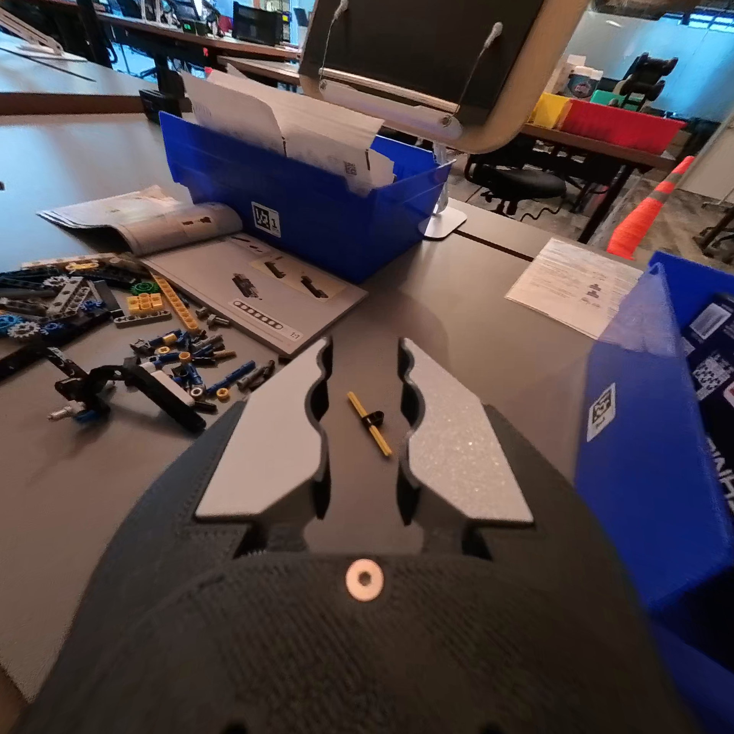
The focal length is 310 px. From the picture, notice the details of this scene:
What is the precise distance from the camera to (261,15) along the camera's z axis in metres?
2.569

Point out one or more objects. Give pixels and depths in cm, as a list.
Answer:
- small black clip [369,423]: 21.1 cm
- grey bench [468,341]: 30.4 cm

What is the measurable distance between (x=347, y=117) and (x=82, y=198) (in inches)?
14.36

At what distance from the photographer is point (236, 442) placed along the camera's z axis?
79 millimetres

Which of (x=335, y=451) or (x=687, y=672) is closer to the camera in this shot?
(x=687, y=672)

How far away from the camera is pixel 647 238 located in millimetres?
3086

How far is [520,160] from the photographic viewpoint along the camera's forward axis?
1.793 metres

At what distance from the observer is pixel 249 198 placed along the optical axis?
348 millimetres

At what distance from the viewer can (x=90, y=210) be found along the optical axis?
36.1 cm

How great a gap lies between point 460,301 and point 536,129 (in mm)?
1472

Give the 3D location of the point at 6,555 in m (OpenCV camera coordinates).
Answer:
(-0.162, 0.085, 0.139)

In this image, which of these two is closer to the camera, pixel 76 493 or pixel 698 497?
pixel 698 497

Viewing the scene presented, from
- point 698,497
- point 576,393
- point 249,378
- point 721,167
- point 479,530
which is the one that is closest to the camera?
point 479,530

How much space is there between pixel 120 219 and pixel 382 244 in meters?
0.295

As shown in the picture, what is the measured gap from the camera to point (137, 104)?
71.6 centimetres

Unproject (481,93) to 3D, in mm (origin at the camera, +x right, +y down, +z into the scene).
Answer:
(127, -303, 341)

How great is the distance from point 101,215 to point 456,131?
0.421 m

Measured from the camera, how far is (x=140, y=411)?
198 millimetres
